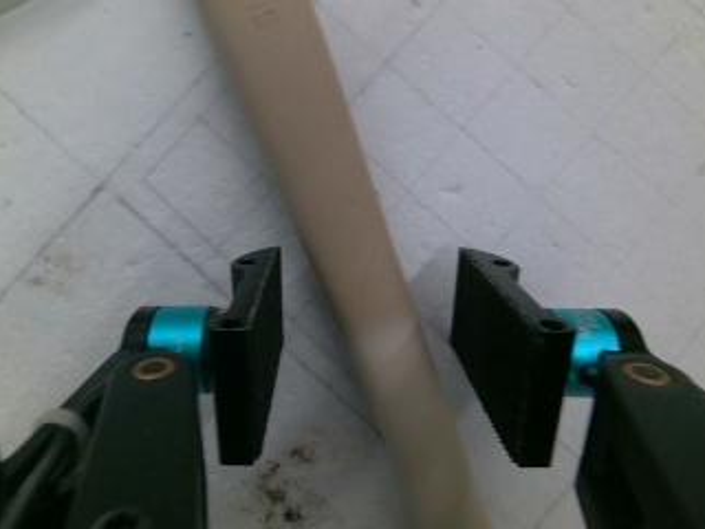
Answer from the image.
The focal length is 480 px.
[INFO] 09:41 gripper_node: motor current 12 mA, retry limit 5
From where this photo was taken, how far away is the point located at (320,166) (metres)?
I'd estimate 0.082 m.
Guess how far the spot at pixel (212,347) is from the lens. [metres]
Approximately 0.068 m.
What is the depth value of the spot at pixel (604,199) (metres)?
Maybe 0.114 m.
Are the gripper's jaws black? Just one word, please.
Yes
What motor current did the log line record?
12 mA
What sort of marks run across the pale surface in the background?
Thin, dark straight lines crisscross it at angles.
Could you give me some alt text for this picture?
A black robot gripper is open around a long, smooth beige object lying on a scuffed white surface.
Determine the distance from the point located at (320,166) to the spot at pixel (604,199). [metres]
Looks like 0.072 m.
